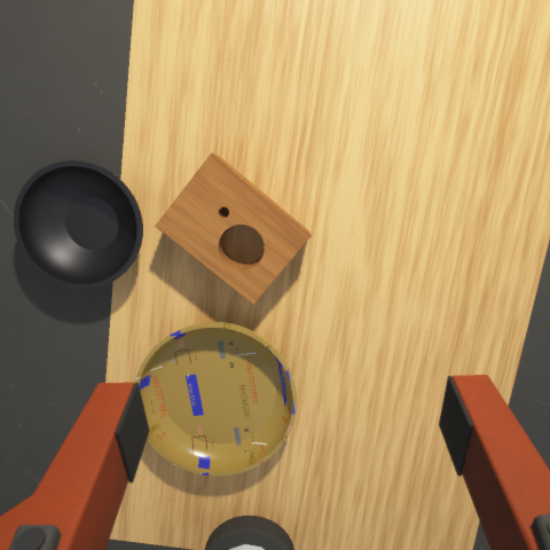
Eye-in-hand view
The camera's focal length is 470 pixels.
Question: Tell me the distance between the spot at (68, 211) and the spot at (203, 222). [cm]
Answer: 12.6 cm

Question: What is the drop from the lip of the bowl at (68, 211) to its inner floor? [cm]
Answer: 2.7 cm

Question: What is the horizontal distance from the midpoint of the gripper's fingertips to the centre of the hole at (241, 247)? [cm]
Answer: 4.1 cm

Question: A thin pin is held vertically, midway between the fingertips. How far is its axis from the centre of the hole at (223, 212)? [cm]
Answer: 6.2 cm

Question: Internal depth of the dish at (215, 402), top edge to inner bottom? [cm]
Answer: 2.2 cm

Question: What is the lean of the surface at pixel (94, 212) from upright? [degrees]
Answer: 90 deg

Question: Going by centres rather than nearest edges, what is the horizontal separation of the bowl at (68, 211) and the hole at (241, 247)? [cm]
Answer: 13.2 cm

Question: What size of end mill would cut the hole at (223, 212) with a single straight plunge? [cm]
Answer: 0.9 cm

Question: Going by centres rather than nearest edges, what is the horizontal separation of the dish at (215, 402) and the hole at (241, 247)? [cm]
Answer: 14.0 cm

